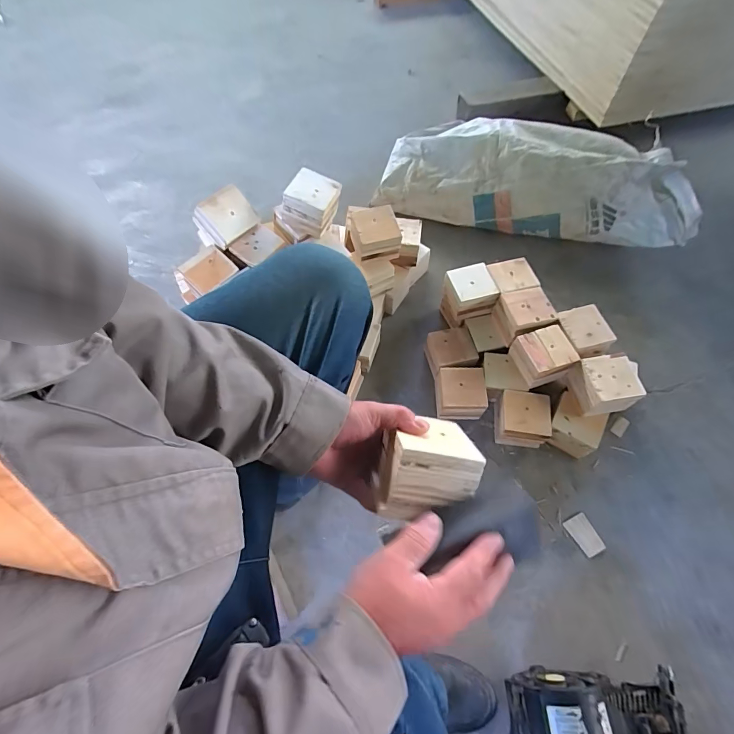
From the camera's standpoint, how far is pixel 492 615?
0.697 metres

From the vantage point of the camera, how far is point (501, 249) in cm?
115.9

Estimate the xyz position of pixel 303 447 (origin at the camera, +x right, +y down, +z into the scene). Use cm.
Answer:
(-6.3, 8.0, 38.9)

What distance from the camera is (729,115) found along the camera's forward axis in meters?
1.594

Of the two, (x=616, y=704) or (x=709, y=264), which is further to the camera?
(x=709, y=264)

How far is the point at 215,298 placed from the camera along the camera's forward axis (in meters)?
0.446

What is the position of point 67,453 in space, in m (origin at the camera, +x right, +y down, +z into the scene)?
(-0.156, 0.045, 0.205)

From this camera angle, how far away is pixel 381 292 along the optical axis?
0.952 m

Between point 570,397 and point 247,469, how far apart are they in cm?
71.7

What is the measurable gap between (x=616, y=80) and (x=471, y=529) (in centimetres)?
162.4

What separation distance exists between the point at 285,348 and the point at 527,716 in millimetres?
624

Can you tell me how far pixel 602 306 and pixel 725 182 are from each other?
31.32 inches

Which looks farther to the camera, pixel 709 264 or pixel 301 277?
pixel 709 264

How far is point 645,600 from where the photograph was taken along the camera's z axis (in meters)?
0.709

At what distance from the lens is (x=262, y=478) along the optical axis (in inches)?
16.24

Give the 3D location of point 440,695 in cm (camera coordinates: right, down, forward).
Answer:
(10.8, 48.2, 57.5)

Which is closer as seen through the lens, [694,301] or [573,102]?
[694,301]

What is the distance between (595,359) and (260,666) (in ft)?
2.522

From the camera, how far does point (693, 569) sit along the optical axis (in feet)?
2.410

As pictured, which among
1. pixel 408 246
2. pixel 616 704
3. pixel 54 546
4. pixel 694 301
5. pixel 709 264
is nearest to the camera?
pixel 54 546

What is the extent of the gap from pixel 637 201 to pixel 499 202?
36.9 cm

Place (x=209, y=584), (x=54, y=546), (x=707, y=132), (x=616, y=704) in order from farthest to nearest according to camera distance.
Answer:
(x=707, y=132) → (x=616, y=704) → (x=209, y=584) → (x=54, y=546)

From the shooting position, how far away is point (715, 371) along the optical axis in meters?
0.950
